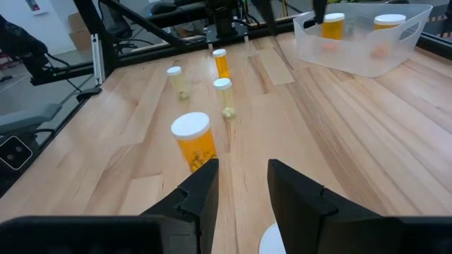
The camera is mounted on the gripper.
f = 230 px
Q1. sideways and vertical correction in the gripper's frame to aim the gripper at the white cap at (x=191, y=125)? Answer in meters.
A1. You'd move 0.049 m left and 0.032 m down.

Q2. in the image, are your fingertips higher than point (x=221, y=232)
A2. Yes.

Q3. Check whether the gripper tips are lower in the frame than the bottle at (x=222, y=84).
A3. Yes.

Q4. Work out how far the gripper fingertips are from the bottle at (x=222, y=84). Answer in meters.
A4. I'd put it at 0.242 m.

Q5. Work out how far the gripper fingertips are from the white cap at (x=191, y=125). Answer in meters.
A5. I'd put it at 0.156 m.

